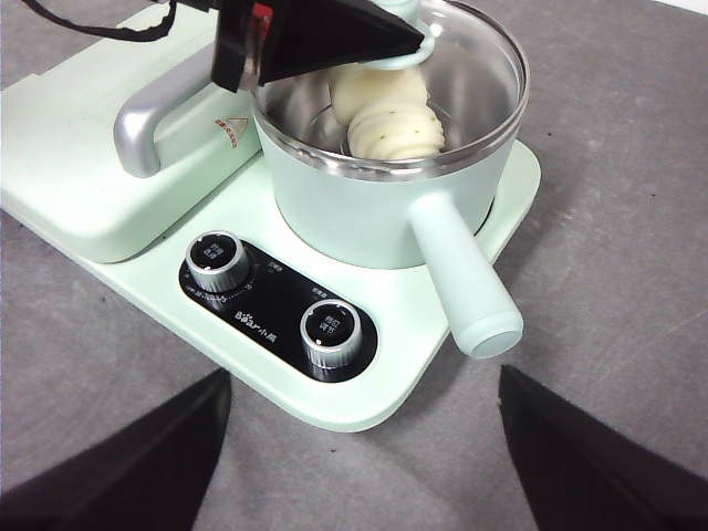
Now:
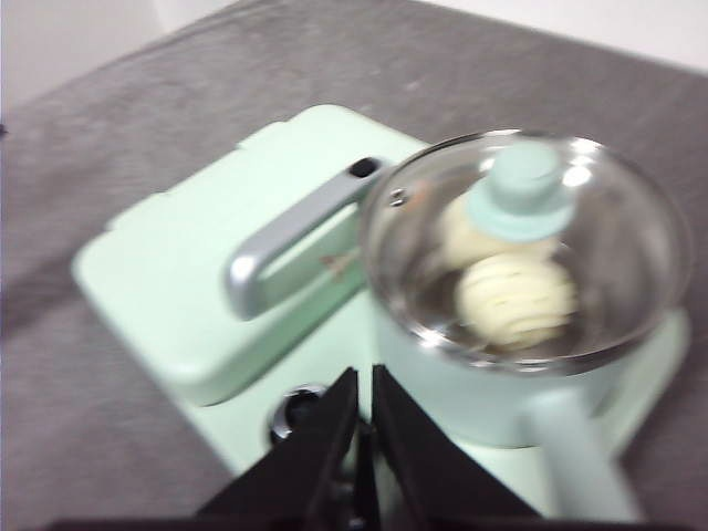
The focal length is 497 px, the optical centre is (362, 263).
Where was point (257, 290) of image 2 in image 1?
[153, 148]
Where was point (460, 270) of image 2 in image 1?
[349, 121]
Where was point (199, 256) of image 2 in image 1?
[90, 126]
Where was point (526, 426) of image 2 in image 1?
[406, 240]
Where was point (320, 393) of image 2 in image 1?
[224, 234]
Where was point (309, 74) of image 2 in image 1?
out of view
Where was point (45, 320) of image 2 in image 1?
out of view
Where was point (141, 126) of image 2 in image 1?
[12, 24]
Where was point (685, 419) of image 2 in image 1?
[544, 246]
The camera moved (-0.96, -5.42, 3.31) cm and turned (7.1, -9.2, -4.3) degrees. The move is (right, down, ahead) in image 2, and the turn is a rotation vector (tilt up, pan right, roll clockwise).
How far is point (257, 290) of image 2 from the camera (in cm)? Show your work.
Match in image 1: (153, 148)
Lens distortion: small
With the camera's turn undone = (153, 148) rotated by (-7.1, 9.2, 4.3) degrees = (251, 204)
Shift in y = 204 - 290 = -86 px
Pixels from centre = 204 - 263 = -59 px
Depth = (focal length * move down - pixels from centre * move ahead) / shift = (497 * (-5.42) - (-59) * 3.31) / (-86) = (-2693.74 - (-195.29)) / (-86) = -2498.45 / (-86) = 29.1 cm
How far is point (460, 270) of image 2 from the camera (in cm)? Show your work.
Match in image 1: (349, 121)
Lens distortion: small
With the camera's turn undone = (349, 121) rotated by (-7.1, 9.2, 4.3) degrees = (437, 187)
Shift in y = 187 - 270 = -83 px
Pixels from centre = 187 - 263 = -76 px
Depth = (focal length * move down - pixels from centre * move ahead) / shift = (497 * (-5.42) - (-76) * 3.31) / (-83) = (-2693.74 - (-251.56)) / (-83) = -2442.18 / (-83) = 29.4 cm
